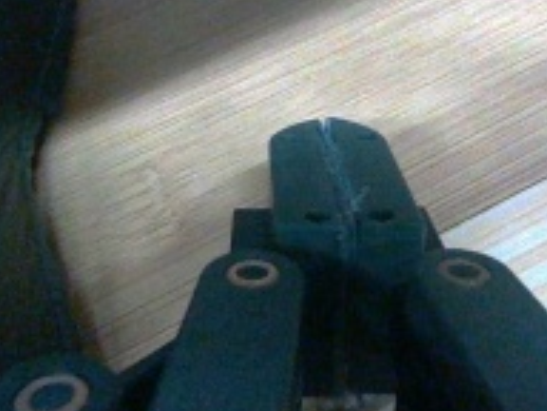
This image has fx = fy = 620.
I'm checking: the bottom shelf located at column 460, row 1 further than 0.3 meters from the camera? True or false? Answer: False.
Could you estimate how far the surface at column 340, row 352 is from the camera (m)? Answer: About 0.082 meters.
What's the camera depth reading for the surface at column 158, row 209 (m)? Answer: About 0.122 meters.
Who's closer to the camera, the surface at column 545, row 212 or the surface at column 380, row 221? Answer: The surface at column 380, row 221.
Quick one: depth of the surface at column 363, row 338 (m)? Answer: About 0.081 meters.
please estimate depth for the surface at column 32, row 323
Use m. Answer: About 0.091 meters.
